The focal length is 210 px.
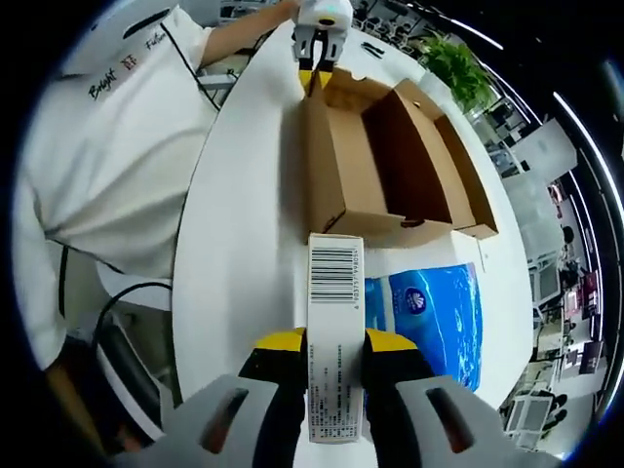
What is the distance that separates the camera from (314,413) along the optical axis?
0.240 ft

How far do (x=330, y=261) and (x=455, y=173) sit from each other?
0.375m

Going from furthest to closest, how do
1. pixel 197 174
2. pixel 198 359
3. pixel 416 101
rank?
1. pixel 416 101
2. pixel 197 174
3. pixel 198 359

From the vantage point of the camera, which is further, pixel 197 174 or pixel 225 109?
pixel 225 109

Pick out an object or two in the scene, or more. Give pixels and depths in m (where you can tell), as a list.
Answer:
- white shirt [106, 145]
- counter [244, 244]: 0.209 m
- white barcode carton [335, 322]: 0.090 m

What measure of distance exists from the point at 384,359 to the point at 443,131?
0.484 meters

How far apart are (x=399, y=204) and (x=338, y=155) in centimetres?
12.2

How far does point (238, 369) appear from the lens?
0.161 metres

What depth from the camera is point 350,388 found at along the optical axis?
0.260 ft

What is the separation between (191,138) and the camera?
0.212 metres

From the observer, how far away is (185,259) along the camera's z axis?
6.93 inches

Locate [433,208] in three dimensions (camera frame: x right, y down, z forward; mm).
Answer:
(142, -40, 253)

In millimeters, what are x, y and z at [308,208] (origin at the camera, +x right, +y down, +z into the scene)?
(-25, -36, 251)

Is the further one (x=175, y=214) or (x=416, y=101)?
(x=416, y=101)

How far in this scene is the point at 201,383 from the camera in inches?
5.42

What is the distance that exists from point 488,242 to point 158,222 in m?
0.726

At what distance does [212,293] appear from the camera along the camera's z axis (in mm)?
178

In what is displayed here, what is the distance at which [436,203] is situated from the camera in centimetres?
24.8
